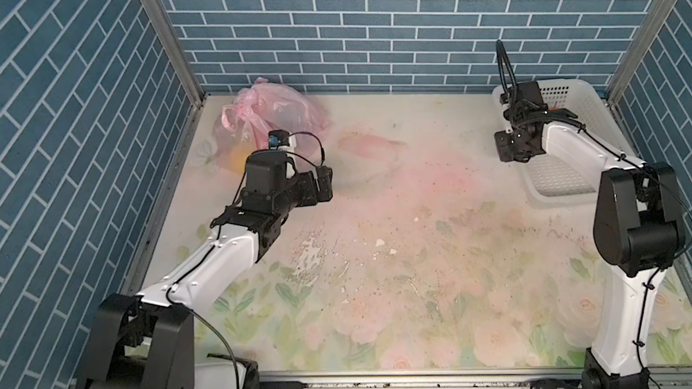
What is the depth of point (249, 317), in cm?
85.5
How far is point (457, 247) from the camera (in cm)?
94.7
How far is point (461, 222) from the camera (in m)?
0.986
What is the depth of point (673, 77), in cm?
102.1
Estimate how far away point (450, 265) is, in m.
0.925
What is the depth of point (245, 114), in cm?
100.1
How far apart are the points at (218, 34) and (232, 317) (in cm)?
68.6
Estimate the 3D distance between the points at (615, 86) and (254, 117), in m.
0.984
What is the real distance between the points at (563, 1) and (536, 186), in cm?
46.0
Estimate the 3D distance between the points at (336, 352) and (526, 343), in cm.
35.7
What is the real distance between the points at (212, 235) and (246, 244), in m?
0.046
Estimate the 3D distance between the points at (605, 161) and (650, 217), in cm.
9.0
